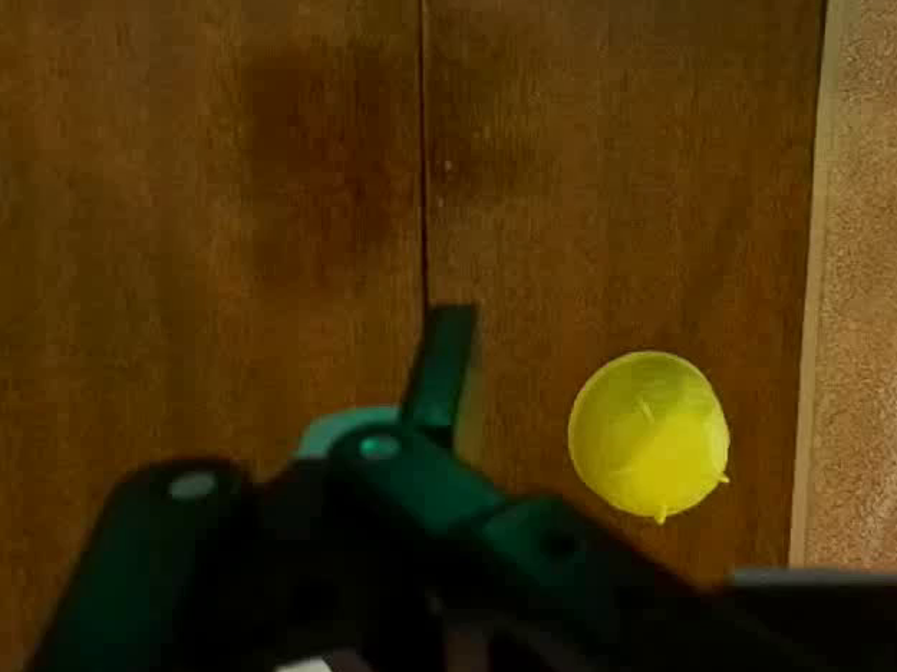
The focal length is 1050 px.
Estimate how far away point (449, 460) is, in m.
0.11
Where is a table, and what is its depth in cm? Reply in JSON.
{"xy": [75, 180], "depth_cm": 35.3}
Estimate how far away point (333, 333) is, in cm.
37.5
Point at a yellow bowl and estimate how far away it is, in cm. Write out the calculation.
Location: (649, 435)
Edges: (609, 363), (686, 510)
Apparent size = sqrt((686 - 609)**2 + (510 - 363)**2) = 166 px
Actual size ~ 5.9 cm
Depth = focal length * actual size / apparent size = 1050 * 5.9 / 166 = 37.3 cm
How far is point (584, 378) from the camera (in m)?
0.39
